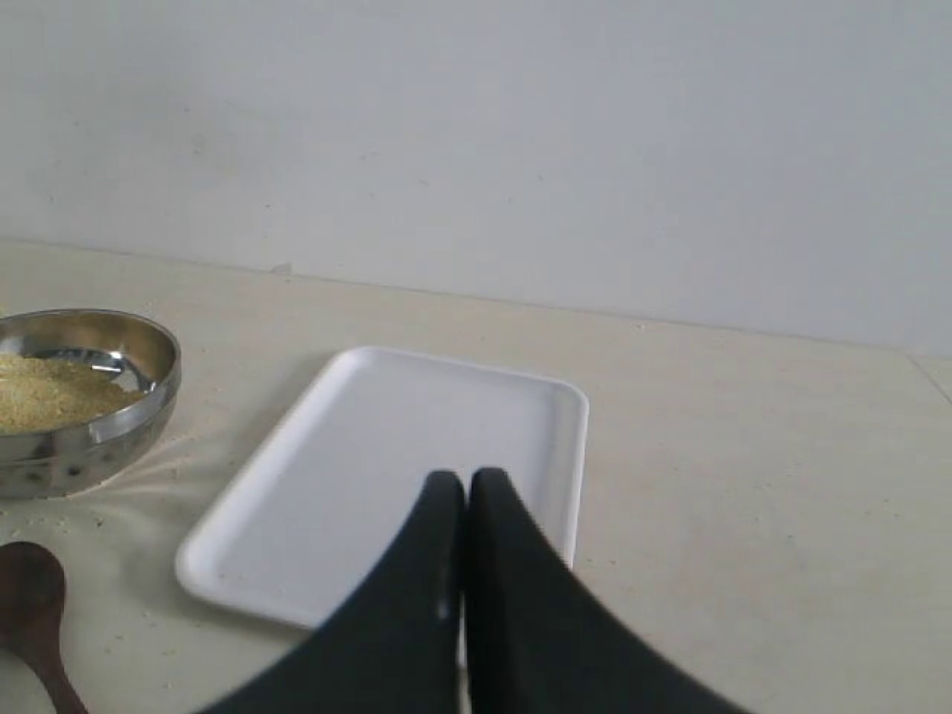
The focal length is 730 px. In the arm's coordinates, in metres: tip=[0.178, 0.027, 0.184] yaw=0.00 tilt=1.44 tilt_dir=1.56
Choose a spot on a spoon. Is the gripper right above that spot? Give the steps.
Spoon: pixel (31, 571)
Where the gripper would land: below the picture
Error right in the picture ≈ -0.194 m
Error up in the picture ≈ 0.165 m
Picture right, in the arm's axes = (cos(yaw), sin(yaw)) = (cos(0.00), sin(0.00)) = (1.000, 0.000)
Picture up, in the arm's axes = (-sin(yaw), cos(yaw)) = (0.000, 1.000)
Move = error right × picture right + error up × picture up = -0.194 × (1.000, 0.000) + 0.165 × (0.000, 1.000) = (-0.194, 0.165) m
New position = tip + move = (0.178, 0.027) + (-0.194, 0.165) = (-0.016, 0.192) m
Distance to move = √((-0.194)² + 0.165²) = 0.255 m
Lined up (within 0.02 m)? 0.255 ≥ 0.02, so no
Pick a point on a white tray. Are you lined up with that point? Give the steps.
White tray: pixel (325, 491)
Where the gripper would land: below the picture
Error right in the picture ≈ -0.070 m
Error up in the picture ≈ 0.247 m
Picture right, in the arm's axes = (cos(yaw), sin(yaw)) = (cos(0.00), sin(0.00)) = (1.000, 0.000)
Picture up, in the arm's axes = (-sin(yaw), cos(yaw)) = (0.000, 1.000)
Move = error right × picture right + error up × picture up = -0.070 × (1.000, 0.000) + 0.247 × (0.000, 1.000) = (-0.070, 0.247) m
New position = tip + move = (0.178, 0.027) + (-0.070, 0.247) = (0.108, 0.274) m
Distance to move = √((-0.070)² + 0.247²) = 0.257 m
Lined up (within 0.02 m)? 0.257 ≥ 0.02, so no
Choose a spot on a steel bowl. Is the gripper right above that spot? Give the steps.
Steel bowl: pixel (61, 461)
Where the gripper would land: below the picture
Error right in the picture ≈ -0.194 m
Error up in the picture ≈ 0.208 m
Picture right, in the arm's axes = (cos(yaw), sin(yaw)) = (cos(0.00), sin(0.00)) = (1.000, 0.000)
Picture up, in the arm's axes = (-sin(yaw), cos(yaw)) = (0.000, 1.000)
Move = error right × picture right + error up × picture up = -0.194 × (1.000, 0.000) + 0.208 × (0.000, 1.000) = (-0.194, 0.208) m
New position = tip + move = (0.178, 0.027) + (-0.194, 0.208) = (-0.016, 0.235) m
Distance to move = √((-0.194)² + 0.208²) = 0.284 m
Lined up (within 0.02 m)? 0.284 ≥ 0.02, so no
